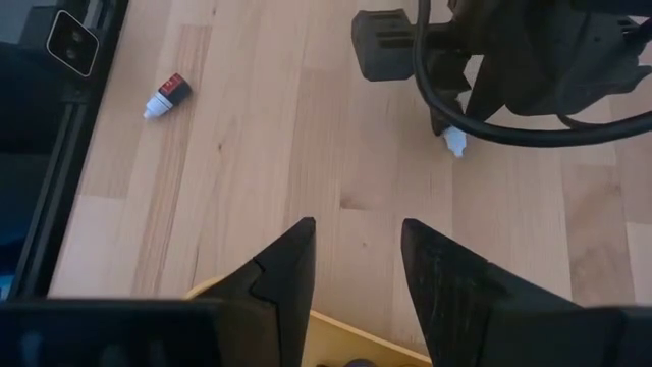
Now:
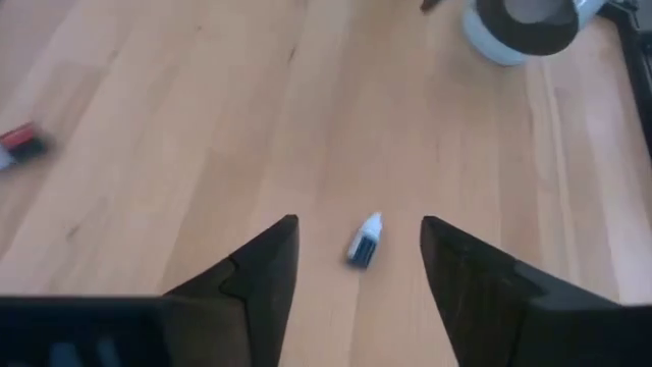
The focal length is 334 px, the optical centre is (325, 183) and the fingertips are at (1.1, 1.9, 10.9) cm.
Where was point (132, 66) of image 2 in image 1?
[229, 16]
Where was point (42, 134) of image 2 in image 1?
[183, 82]
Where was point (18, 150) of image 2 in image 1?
[172, 96]
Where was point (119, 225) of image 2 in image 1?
[249, 136]
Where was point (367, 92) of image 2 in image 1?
out of view
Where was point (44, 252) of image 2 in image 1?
[206, 163]
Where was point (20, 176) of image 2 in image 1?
[178, 116]
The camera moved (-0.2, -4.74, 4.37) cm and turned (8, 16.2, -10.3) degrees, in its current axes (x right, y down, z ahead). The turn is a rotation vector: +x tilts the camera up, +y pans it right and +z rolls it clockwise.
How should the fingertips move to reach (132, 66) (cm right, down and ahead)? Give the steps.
Match in image 1: (229, 16)
Lens distortion: small
Without the rotation = (229, 16) rotated by (-8, -16.2, 10.3) degrees = (156, 32)
Parallax in y = 32 - 66 = -34 px
Pixels from centre = 32 - 183 = -151 px
Depth = (focal length · move down - pixels from centre · move ahead) / parallax = (334 · (-4.74) - (-151) · 4.37) / (-34) = (-1583.16 - (-659.87)) / (-34) = -923.29 / (-34) = 27.2 cm
Right of the camera ≈ -15.9 cm
Down from the camera ≈ -9.6 cm
Offset = (right, down, depth) - fingertips = (-15.9, -9.6, 27.2) - (1.1, 1.9, 10.9) = (-17.0, -11.5, 16.3) cm
Would closing now pinch that exact spot? no
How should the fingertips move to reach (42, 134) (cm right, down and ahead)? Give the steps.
Match in image 1: (183, 82)
Lens distortion: small
Without the rotation = (183, 82) rotated by (-8, -16.2, 10.3) degrees = (83, 83)
Parallax in y = 83 - 134 = -51 px
Pixels from centre = 83 - 183 = -100 px
Depth = (focal length · move down - pixels from centre · move ahead) / parallax = (334 · (-4.74) - (-100) · 4.37) / (-51) = (-1583.16 - (-437)) / (-51) = -1146.16 / (-51) = 22.5 cm
Right of the camera ≈ -19.4 cm
Down from the camera ≈ -3.4 cm
Offset = (right, down, depth) - fingertips = (-19.4, -3.4, 22.5) - (1.1, 1.9, 10.9) = (-20.5, -5.3, 11.6) cm
Would closing now pinch that exact spot? no
